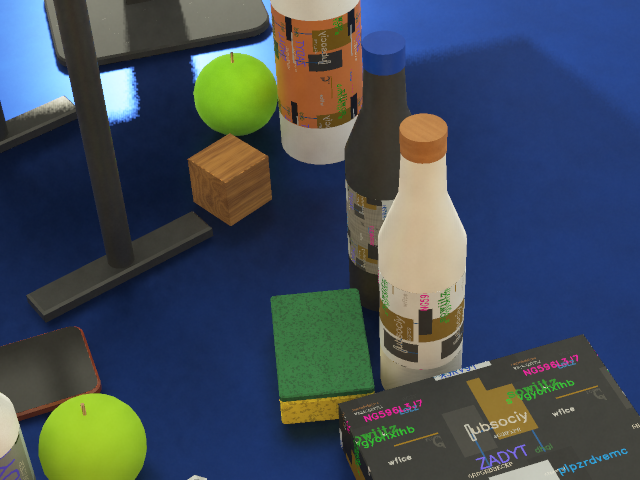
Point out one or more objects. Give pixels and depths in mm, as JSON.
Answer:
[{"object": "sponge", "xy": [320, 353], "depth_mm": 949}]

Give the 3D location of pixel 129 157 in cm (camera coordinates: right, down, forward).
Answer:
(-17.4, -7.5, 118.4)

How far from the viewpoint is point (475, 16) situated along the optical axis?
4.382ft

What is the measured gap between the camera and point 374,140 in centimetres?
92.1

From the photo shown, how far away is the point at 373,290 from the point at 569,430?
208mm

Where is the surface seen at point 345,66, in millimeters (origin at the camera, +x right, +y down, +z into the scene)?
(22, -147, 1104)

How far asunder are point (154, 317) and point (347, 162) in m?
0.21

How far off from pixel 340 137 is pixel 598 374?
0.35 m

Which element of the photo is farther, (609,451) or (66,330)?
(66,330)

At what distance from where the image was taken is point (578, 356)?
916 mm

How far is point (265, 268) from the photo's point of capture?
1.06m

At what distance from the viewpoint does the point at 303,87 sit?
3.646 feet

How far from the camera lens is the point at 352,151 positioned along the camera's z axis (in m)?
0.94

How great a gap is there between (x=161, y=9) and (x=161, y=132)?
0.20 metres

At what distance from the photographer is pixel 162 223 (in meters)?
1.11

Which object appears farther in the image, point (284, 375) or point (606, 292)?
point (606, 292)

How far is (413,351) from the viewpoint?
909 mm

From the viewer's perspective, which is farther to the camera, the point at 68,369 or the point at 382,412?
the point at 68,369
